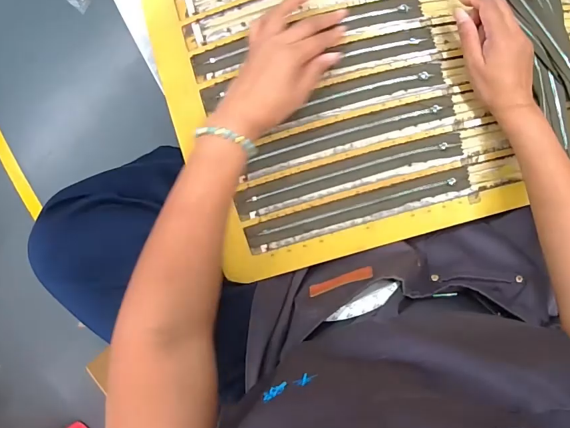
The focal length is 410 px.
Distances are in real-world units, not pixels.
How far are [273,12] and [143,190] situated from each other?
234 mm

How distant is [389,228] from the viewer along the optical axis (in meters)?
0.448

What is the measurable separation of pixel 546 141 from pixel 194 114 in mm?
370

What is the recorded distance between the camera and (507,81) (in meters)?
0.363

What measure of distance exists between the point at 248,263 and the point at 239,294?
0.122 ft

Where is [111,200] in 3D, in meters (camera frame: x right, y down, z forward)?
(-0.186, -0.018, 0.415)

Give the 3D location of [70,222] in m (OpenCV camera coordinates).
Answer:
(-0.227, 0.003, 0.395)

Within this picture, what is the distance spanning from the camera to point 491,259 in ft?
1.366

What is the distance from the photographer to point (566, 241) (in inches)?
12.51

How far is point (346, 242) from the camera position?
1.493ft

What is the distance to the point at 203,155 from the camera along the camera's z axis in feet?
1.191

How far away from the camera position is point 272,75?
1.244ft

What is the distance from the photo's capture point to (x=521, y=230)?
433mm

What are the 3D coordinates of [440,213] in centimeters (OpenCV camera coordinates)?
(17.4, -0.3, 44.0)

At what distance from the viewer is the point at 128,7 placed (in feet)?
1.441
